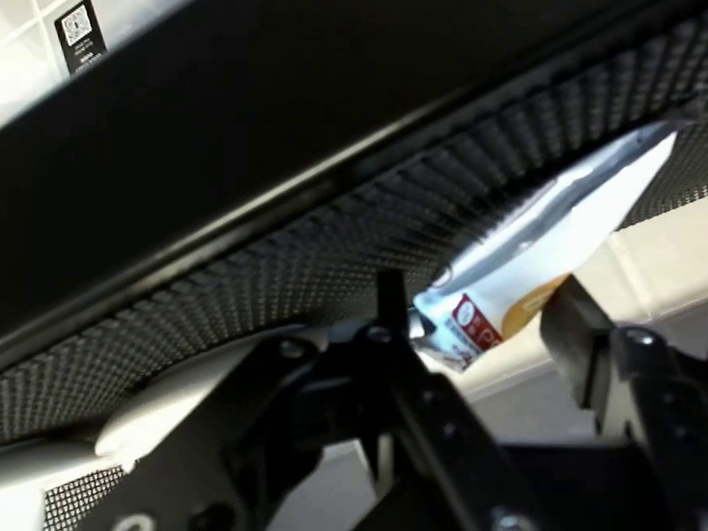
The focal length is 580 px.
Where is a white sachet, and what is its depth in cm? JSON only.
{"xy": [537, 246], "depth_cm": 14.3}
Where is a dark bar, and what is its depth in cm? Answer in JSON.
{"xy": [252, 78], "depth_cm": 10.9}
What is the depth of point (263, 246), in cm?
12.4
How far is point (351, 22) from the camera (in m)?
0.10
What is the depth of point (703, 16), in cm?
9.8
